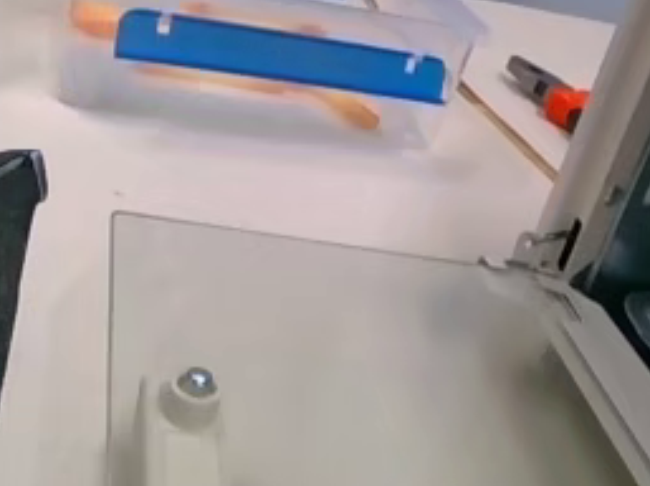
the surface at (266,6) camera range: 41.5cm
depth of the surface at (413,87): 45.3cm
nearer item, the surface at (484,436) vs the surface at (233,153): The surface at (484,436)
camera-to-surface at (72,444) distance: 26.6cm
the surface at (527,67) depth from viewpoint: 61.9cm
